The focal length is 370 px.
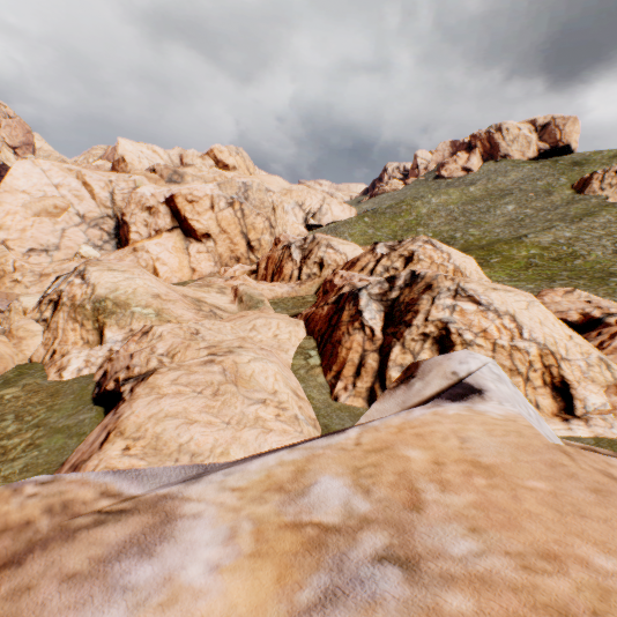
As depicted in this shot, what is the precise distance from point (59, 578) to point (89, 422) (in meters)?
16.7

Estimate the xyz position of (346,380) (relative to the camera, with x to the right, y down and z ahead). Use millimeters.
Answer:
(1887, 3660, 18581)

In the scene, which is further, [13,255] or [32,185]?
[32,185]

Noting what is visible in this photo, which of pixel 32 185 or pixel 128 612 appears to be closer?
pixel 128 612

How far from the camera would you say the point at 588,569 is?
2321mm

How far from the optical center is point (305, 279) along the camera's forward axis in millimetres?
46955

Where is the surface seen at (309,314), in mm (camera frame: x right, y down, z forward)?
(28, 469, 25861)

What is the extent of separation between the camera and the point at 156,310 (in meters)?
25.9

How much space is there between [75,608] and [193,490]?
122 cm

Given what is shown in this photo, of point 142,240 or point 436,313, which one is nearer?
point 436,313

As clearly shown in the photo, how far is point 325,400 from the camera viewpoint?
18.3 meters

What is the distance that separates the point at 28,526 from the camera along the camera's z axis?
3.02 meters

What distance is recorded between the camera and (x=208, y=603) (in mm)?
2241

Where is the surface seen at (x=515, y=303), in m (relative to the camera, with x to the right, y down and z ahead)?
(10.04, -0.23, 18.10)

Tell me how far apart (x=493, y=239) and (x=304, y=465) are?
6424cm

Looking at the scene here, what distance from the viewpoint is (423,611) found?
210 centimetres

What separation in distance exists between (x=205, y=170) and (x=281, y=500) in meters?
82.9

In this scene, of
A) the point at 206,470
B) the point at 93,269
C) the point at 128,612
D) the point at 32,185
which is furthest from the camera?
the point at 32,185

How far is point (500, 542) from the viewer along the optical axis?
2.58m

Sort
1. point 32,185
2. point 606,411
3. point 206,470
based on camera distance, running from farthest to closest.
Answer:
1. point 32,185
2. point 606,411
3. point 206,470

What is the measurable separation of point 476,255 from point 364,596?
55.2 m

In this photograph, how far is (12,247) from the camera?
56.3 metres

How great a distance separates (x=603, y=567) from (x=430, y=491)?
119 cm
